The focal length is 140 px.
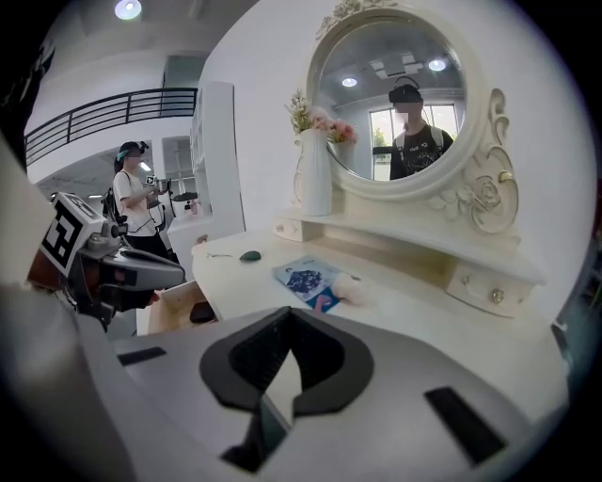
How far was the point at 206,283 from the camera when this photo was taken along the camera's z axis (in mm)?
272

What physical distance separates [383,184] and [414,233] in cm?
15.6

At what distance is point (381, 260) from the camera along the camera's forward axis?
0.313m

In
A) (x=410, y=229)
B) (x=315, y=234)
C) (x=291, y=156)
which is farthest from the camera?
(x=291, y=156)

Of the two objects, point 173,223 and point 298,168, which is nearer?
point 298,168

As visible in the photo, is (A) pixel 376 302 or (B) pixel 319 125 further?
(B) pixel 319 125

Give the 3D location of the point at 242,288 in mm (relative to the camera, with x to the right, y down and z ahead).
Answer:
(-100, 92, 256)

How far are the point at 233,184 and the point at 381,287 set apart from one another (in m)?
1.159

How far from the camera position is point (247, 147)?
816 mm

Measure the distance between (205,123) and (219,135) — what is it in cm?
13.7

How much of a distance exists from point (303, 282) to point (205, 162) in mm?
1093

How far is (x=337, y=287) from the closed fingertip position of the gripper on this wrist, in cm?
12.5

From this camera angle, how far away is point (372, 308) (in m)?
0.187

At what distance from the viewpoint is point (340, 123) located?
1.091ft

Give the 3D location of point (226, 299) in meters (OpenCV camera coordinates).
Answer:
(-0.121, 0.105, 0.228)

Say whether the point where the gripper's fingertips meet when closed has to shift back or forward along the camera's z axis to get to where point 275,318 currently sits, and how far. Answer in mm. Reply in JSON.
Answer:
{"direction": "back", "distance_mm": 18}

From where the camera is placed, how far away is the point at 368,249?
1.214 ft

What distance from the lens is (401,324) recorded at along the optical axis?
151 mm

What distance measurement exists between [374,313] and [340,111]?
55.0 cm

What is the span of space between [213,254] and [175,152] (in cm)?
370.9

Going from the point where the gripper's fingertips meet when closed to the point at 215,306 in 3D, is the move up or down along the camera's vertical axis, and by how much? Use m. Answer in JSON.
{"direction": "down", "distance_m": 0.061}

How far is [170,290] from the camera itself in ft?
1.075

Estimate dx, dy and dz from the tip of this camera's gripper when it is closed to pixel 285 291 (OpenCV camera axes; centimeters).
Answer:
(-0.9, 3.7, 13.6)

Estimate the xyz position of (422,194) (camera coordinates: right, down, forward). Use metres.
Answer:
(0.290, -0.104, 0.248)

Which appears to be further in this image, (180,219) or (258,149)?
(180,219)

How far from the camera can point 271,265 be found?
331mm

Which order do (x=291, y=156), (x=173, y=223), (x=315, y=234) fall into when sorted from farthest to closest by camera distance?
(x=173, y=223) > (x=291, y=156) > (x=315, y=234)
